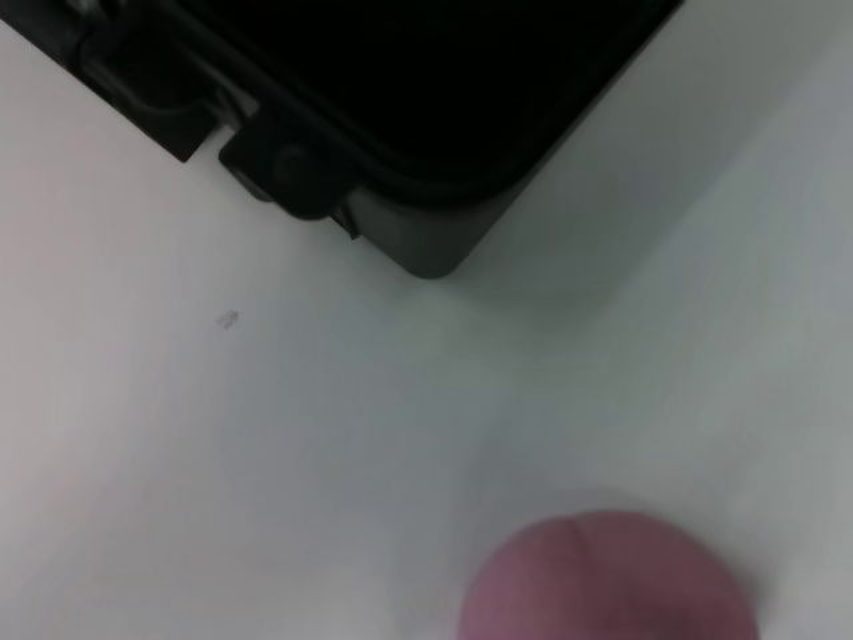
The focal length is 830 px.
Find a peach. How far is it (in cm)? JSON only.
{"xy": [607, 587], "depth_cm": 19.7}
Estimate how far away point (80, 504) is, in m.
0.214
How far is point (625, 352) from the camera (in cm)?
21.9
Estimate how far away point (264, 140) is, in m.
0.128
